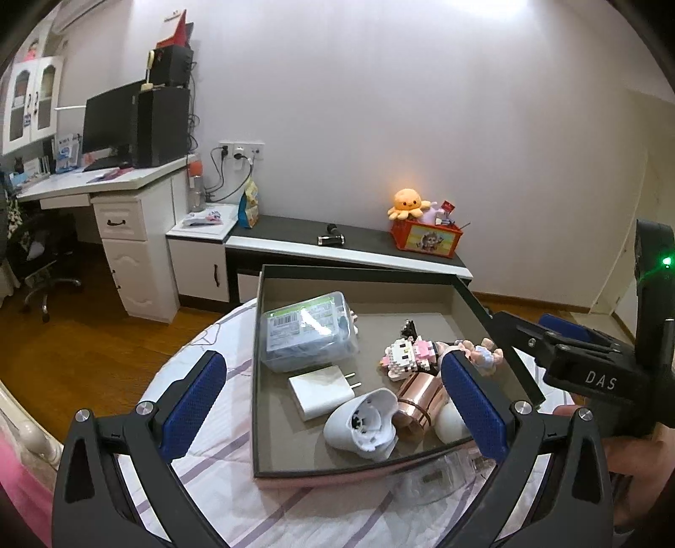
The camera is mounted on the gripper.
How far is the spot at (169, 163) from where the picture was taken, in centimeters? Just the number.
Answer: 92.0
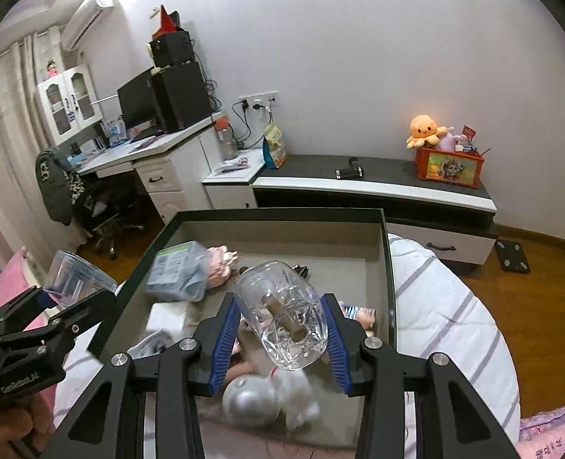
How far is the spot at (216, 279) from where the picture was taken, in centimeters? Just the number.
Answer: 25.5
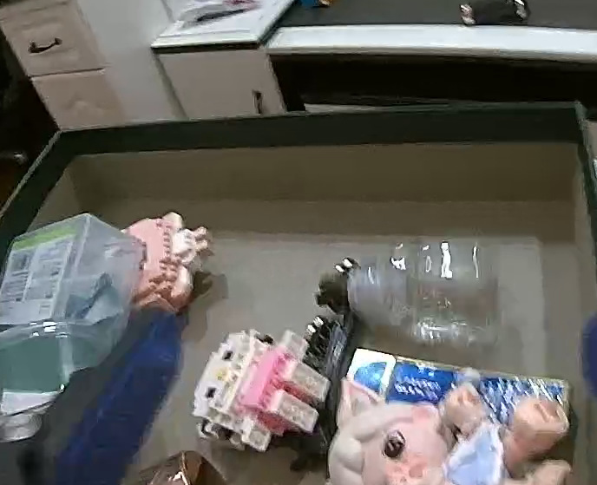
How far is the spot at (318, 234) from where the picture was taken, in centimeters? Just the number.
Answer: 25.6
